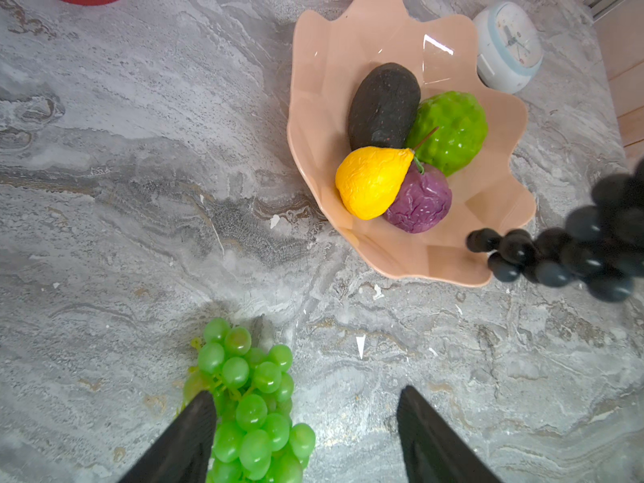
<question>Viewing this photo on a small screen that starts at the top and scrolls down, which of the small purple ball at pixel x=419, y=207 or the dark avocado comes into view first?</question>
<answer>the dark avocado</answer>
<question>If a level laser beam moves upward across the image from its bottom, which of the small purple ball at pixel x=419, y=207 or the dark avocado does it cross first?</question>
<answer>the small purple ball</answer>
<question>With x increasing rightward, is the step dx from the bumpy lime-green ball at pixel x=454, y=111 to the image centre positive?</question>
<answer>no</answer>
